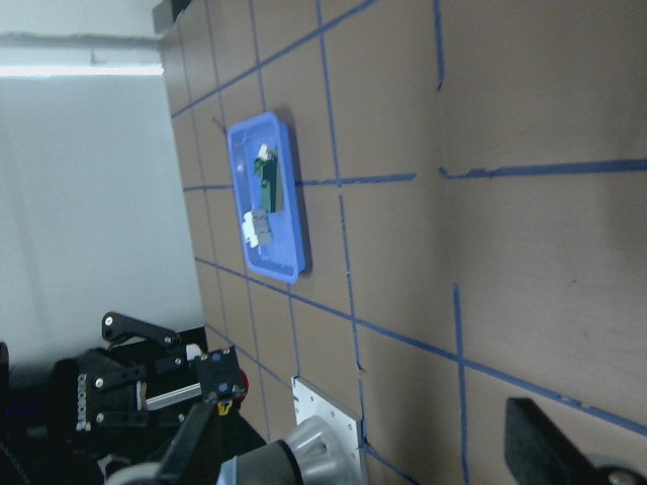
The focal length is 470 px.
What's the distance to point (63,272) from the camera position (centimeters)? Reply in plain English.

In camera coordinates, point (63,272) has a depth of 212.1 cm.

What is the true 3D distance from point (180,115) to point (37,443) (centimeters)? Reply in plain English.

The real-world distance between point (180,115) and point (37,443) is approximately 127.7 cm.

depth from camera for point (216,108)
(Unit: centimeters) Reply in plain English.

The camera sees point (216,108) at a depth of 118.0 cm.

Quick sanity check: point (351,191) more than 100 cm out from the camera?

no

